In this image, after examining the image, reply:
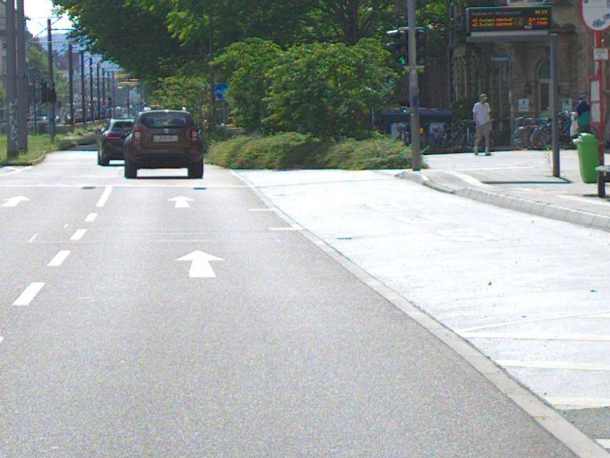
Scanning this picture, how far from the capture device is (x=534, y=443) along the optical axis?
11937 millimetres

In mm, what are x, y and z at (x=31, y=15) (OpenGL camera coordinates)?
(-8363, 6474, -79604)

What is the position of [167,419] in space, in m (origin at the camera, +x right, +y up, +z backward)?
(-0.68, -0.93, -12.86)

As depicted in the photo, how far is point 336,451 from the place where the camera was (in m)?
11.7

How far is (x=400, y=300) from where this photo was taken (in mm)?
20861

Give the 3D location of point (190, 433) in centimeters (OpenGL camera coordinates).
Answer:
(-54, -95, -1223)

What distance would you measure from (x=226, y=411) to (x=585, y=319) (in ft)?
17.9

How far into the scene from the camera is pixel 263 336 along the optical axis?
1735 cm

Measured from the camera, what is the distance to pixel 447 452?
38.2 ft

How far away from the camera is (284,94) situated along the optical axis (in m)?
78.3

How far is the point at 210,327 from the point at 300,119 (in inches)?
2359

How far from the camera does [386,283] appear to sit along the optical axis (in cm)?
2316

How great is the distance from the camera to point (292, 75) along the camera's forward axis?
76.8 metres

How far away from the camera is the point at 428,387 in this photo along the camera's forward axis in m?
14.4
